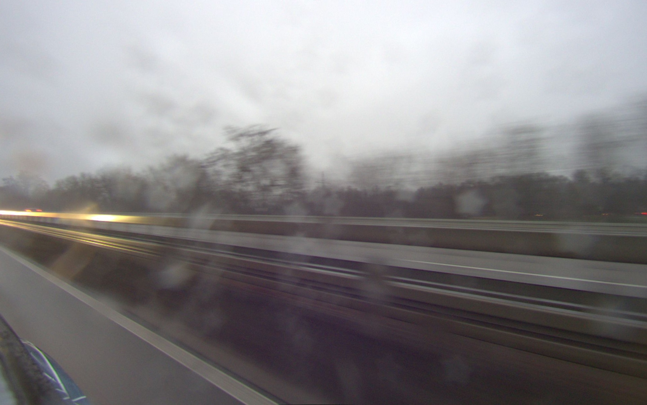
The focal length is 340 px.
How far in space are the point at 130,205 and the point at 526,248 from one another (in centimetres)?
5590

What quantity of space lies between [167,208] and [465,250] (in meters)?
45.5

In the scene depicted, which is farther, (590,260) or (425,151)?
(425,151)

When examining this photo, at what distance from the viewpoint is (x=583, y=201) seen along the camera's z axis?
1604 cm

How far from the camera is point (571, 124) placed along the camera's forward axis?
1756 centimetres

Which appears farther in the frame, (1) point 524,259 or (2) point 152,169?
(2) point 152,169

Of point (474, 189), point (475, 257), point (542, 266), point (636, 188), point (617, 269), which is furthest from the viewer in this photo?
point (474, 189)

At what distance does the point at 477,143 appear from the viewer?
18301 mm

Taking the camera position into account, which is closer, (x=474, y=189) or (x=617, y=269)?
(x=617, y=269)

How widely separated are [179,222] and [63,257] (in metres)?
26.4

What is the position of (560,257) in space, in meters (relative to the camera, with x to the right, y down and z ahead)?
(1.67, 0.38, 2.32)

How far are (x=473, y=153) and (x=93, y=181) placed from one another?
59.2m

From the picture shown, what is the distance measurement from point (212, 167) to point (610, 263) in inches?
1343

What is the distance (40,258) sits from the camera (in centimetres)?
975

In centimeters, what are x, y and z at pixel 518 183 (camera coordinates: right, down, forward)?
(1128, -96, 1895)

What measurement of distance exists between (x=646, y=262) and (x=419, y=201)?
20.5m

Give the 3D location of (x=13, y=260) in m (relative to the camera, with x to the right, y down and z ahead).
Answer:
(-8.72, 1.63, 9.63)

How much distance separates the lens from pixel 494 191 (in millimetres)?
18953

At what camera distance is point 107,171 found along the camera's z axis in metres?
58.8

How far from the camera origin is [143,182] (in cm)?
4786

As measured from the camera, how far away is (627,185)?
15.0 metres

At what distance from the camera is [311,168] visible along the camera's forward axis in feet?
89.6

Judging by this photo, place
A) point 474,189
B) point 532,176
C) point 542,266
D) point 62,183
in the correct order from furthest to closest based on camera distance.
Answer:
point 62,183
point 474,189
point 532,176
point 542,266
